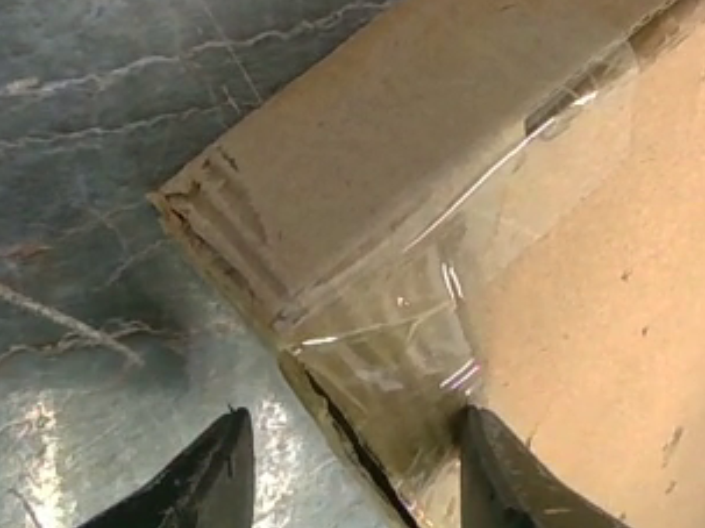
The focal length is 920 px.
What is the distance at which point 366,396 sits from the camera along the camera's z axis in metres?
0.12

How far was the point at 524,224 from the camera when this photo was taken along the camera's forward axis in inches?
4.86

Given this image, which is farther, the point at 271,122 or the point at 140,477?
the point at 140,477

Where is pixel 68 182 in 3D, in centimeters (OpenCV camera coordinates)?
(-3.7, -1.0, 11.9)

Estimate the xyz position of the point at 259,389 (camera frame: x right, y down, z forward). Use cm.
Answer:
(-1.6, 2.2, 15.9)

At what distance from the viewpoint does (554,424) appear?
0.520 ft

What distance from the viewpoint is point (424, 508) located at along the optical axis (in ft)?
0.48

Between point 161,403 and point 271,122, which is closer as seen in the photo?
point 271,122

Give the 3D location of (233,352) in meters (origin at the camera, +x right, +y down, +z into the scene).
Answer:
(-0.020, 0.015, 0.151)

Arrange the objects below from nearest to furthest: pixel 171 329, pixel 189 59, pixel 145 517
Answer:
1. pixel 145 517
2. pixel 189 59
3. pixel 171 329

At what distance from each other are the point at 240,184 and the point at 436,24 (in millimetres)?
35

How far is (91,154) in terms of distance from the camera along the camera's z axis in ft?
0.39

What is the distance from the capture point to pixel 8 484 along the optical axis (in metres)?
0.14

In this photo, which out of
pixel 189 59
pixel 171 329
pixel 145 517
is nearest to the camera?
pixel 145 517

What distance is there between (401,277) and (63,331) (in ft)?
0.16

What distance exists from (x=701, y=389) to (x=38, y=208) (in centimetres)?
13.8

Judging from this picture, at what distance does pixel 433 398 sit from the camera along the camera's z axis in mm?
132

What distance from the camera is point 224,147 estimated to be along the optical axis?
0.407 feet

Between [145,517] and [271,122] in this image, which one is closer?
[145,517]

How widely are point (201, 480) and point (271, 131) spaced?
4.6 centimetres

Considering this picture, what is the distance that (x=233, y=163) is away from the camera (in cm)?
12.1

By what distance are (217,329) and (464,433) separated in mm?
43

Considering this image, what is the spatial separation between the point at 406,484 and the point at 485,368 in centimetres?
2.2
